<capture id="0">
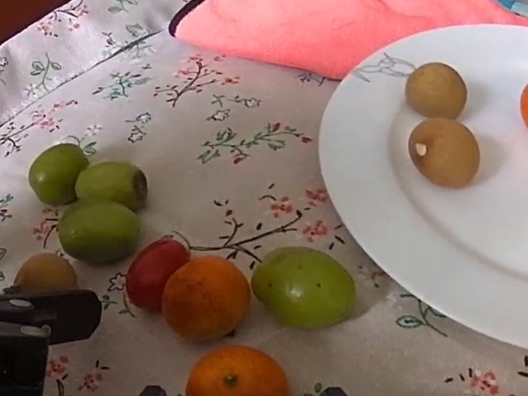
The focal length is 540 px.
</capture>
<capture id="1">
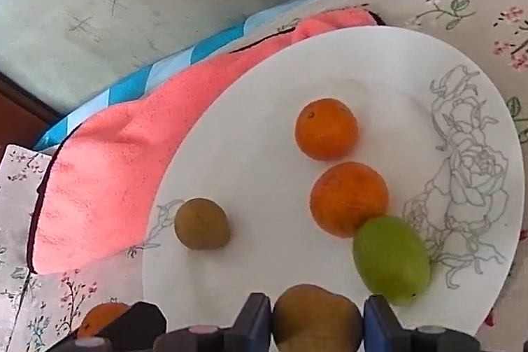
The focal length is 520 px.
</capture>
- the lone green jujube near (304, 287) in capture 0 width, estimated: 3.4 cm
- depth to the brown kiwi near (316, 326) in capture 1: 13.3 cm
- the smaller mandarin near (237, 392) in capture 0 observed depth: 15.8 cm
